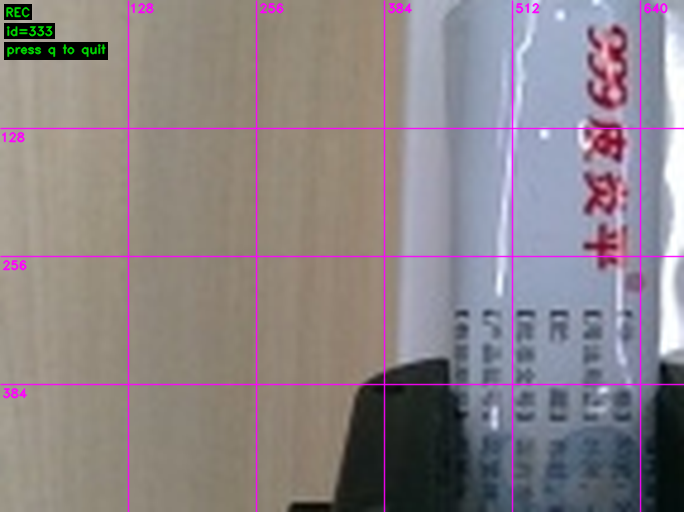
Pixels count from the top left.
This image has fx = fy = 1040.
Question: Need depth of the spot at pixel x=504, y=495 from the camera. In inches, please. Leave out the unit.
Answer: 3.7

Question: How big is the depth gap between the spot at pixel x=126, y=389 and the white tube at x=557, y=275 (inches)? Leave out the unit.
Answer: 6.5

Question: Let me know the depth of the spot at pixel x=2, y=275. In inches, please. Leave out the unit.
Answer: 10.3

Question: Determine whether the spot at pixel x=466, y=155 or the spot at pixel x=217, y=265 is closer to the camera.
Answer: spot at pixel x=466, y=155

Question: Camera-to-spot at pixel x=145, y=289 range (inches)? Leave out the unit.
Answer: 10.4

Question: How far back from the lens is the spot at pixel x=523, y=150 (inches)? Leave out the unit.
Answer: 3.9

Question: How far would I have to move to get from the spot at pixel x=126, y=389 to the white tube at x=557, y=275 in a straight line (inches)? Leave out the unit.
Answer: 7.2

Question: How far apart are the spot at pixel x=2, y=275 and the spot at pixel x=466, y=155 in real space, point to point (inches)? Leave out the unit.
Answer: 7.3

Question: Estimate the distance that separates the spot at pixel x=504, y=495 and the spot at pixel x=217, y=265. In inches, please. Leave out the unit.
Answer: 7.0

